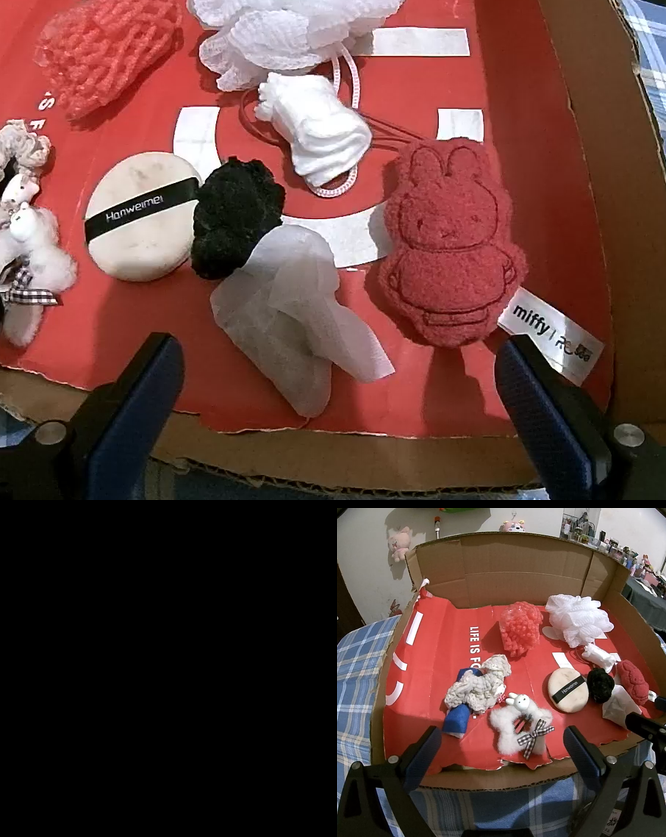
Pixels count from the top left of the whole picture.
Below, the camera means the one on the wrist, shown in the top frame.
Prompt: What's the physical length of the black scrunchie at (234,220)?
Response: approx. 4.1 centimeters

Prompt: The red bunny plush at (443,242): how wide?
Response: approx. 4.5 centimeters

